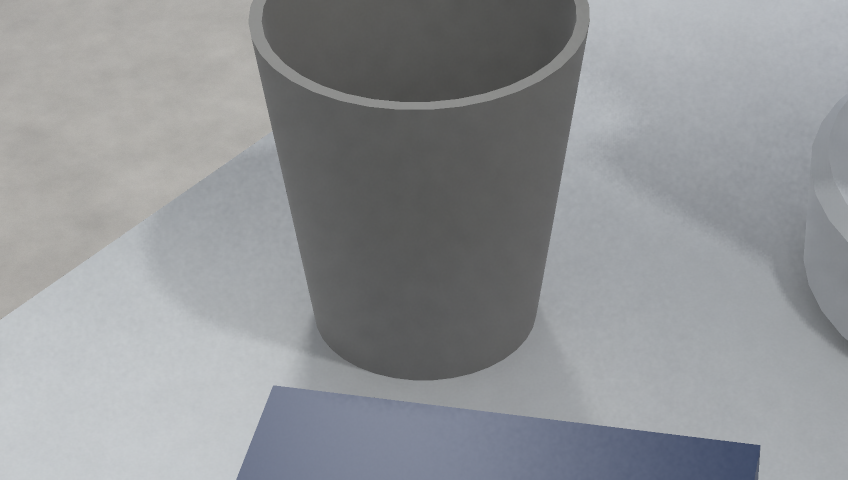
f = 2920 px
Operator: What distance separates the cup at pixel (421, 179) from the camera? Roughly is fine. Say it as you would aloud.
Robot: six hundred forty-one millimetres
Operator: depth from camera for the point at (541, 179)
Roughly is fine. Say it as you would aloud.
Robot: six hundred fifty-nine millimetres
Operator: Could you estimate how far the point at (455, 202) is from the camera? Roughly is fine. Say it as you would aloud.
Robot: six hundred forty-seven millimetres
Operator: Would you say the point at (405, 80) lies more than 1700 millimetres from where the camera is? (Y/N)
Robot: N
